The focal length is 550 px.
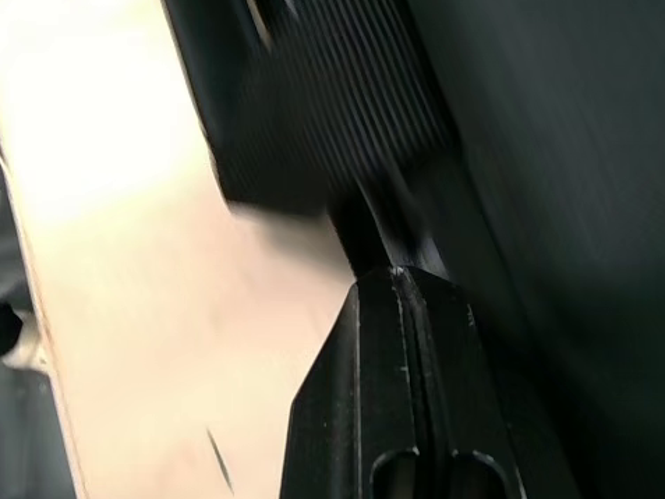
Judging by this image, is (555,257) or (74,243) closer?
(555,257)

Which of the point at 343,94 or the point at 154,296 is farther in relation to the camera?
the point at 154,296

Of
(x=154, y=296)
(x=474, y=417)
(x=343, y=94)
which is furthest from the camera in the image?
(x=154, y=296)

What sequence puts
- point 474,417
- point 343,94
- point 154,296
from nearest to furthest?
1. point 474,417
2. point 343,94
3. point 154,296

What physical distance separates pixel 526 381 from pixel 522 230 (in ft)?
0.07

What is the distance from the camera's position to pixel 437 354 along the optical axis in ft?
0.22

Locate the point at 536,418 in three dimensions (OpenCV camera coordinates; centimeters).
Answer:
(2.4, 2.0, 6.3)

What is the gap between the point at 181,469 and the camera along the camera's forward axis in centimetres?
13.1

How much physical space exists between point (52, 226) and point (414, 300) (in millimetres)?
130

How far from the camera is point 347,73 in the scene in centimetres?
8.6

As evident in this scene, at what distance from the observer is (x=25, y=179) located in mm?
172

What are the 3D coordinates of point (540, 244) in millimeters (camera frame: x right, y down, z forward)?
(29, -1, 75)

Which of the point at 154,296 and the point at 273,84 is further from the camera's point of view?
the point at 154,296

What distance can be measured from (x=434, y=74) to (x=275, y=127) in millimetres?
28

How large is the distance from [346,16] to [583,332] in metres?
0.06

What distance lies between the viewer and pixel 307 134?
0.09m

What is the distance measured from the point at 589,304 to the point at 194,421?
0.10m

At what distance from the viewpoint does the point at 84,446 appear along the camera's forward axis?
138mm

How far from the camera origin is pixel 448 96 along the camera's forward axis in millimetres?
82

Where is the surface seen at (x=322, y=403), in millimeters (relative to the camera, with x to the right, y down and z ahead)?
(-1, 18, 66)

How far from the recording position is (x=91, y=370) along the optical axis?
14.5 cm

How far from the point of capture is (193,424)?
133mm

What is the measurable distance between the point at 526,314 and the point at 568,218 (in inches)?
0.60
